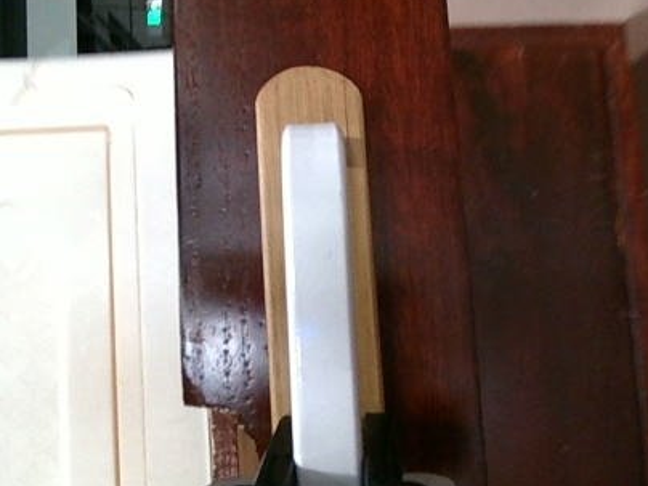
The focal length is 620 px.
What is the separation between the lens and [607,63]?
0.911 feet

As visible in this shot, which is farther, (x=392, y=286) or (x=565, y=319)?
(x=565, y=319)

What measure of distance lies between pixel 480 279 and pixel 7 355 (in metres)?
0.213

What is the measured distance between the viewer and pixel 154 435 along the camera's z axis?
11.18 inches

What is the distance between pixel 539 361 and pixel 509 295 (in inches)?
1.29

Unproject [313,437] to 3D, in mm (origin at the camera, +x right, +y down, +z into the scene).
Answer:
(-2, 42, 136)

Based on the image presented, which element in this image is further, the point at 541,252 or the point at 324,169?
the point at 541,252

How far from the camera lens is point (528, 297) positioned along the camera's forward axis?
0.910 ft

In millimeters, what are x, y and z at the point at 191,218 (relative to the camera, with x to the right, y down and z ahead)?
(-35, -7, 172)

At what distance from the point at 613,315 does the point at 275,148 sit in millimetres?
192

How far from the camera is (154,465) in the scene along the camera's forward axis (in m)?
0.283

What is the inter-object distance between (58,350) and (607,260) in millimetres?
250

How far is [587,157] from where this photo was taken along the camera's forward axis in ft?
0.911

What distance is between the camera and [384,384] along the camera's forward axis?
166 millimetres

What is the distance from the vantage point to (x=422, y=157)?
16.7cm

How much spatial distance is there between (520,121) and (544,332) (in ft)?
0.321

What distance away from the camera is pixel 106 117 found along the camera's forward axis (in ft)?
0.946

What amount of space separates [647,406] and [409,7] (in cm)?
21.5

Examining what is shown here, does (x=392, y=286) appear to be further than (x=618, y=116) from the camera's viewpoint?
No

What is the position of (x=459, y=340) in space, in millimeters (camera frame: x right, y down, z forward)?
(37, 26, 167)

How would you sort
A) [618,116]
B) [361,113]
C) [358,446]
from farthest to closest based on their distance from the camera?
[618,116] → [361,113] → [358,446]

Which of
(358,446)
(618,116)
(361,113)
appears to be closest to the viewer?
(358,446)

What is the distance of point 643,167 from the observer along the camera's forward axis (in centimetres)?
27.2
